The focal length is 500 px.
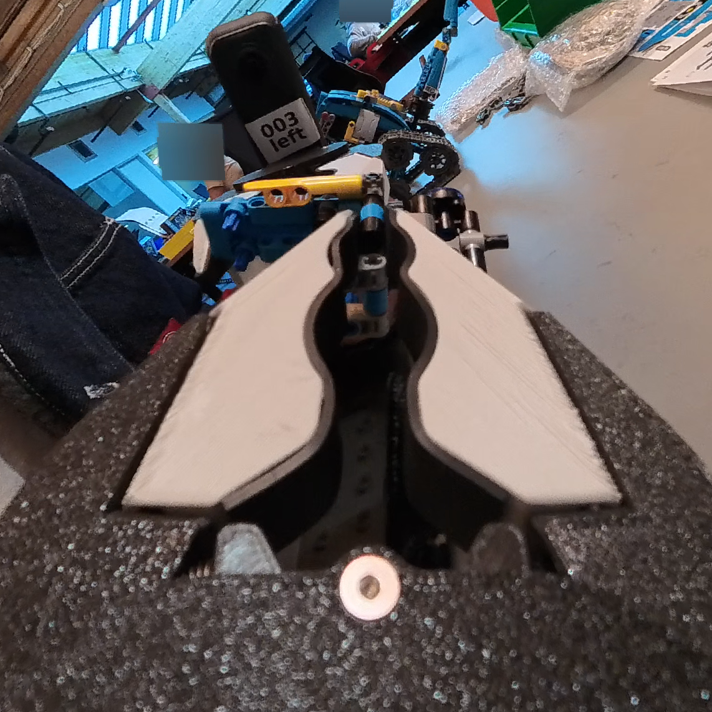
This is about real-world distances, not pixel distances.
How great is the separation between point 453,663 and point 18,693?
0.039 meters

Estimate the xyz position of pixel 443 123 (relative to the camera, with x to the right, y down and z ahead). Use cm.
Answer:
(12.5, -33.6, 66.3)

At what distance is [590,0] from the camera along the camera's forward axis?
46.6 cm

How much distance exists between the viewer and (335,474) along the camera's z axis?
0.084 metres

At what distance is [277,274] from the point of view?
0.105 meters

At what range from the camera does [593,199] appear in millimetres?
315

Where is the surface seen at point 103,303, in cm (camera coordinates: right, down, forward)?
(-17.7, -4.1, 35.9)

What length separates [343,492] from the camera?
0.282 metres

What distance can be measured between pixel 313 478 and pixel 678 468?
1.95 inches

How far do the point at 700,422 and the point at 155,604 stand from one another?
191 mm

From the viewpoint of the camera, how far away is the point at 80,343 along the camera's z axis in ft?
1.015

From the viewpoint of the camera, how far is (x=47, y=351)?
0.295 metres

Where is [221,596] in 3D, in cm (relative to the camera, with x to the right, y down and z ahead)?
(-1.3, 2.3, 5.7)

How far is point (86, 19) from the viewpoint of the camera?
4432mm

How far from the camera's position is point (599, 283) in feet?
0.860
